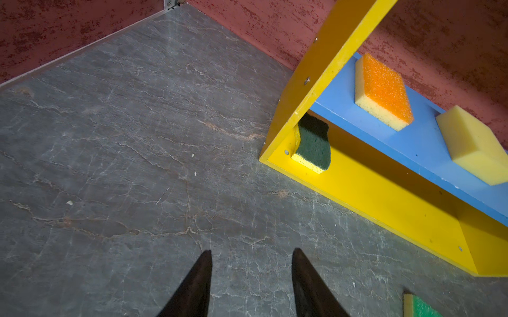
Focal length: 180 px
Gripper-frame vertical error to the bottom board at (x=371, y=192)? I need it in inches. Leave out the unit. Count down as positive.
5.3
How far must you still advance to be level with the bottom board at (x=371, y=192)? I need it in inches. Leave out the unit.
9.1
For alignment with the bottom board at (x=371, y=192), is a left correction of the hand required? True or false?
False.
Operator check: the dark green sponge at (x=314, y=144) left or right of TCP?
right
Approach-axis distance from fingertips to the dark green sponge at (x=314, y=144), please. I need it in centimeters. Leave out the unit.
24.6
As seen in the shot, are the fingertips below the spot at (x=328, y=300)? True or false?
False.
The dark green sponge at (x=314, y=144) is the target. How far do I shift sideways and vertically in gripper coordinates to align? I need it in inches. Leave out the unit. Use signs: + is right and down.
(4.8, 1.6)
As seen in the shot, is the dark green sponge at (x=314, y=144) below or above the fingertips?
Above.
